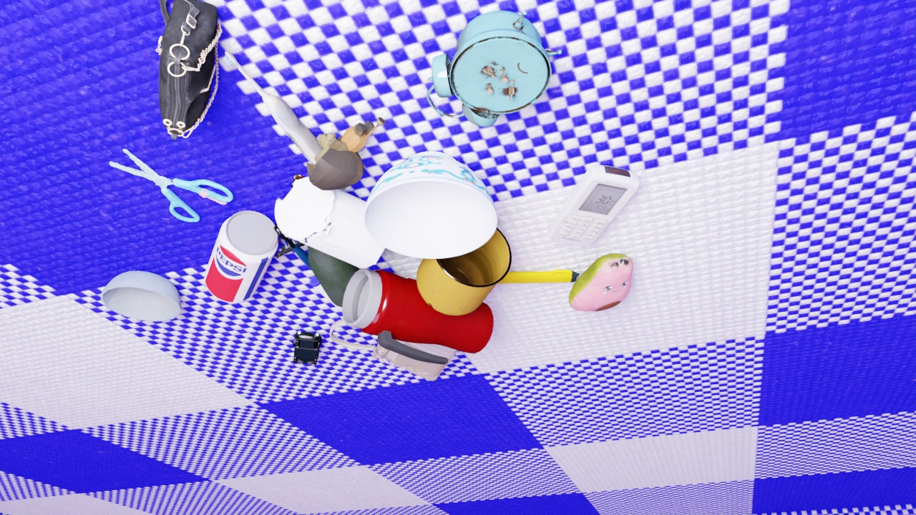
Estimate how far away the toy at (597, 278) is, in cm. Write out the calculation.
Opposite edges: (574, 309), (630, 258)
Real span parallel to the image plane ≈ 10.4 cm
Span in the image = √((630 − 574)² + (309 − 258)²) = 76 px
Focal length ≈ 660 px
Depth = focal length × real span ÷ span in the image = 660 × 10.4 ÷ 76 = 90.3 cm
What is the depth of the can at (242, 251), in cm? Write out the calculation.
Opposite edges: (261, 213), (218, 298)
Real span parallel to the image plane ≈ 12.2 cm
Span in the image = √((261 − 218)² + (298 − 213)²) = 95 px
Depth = focal length × real span ÷ span in the image = 660 × 12.2 ÷ 95 = 84.8 cm
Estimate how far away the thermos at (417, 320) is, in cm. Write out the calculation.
Opposite edges: (344, 294), (492, 331)
Real span parallel to the image plane ≈ 20.6 cm
Span in the image = √((492 − 344)² + (331 − 294)²) = 153 px
Depth = focal length × real span ÷ span in the image = 660 × 20.6 ÷ 153 = 88.9 cm
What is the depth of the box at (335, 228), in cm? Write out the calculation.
Opposite edges: (276, 201), (384, 247)
Real span parallel to the image plane ≈ 13.5 cm
Span in the image = √((384 − 276)² + (247 − 201)²) = 117 px
Depth = focal length × real span ÷ span in the image = 660 × 13.5 ÷ 117 = 76.2 cm
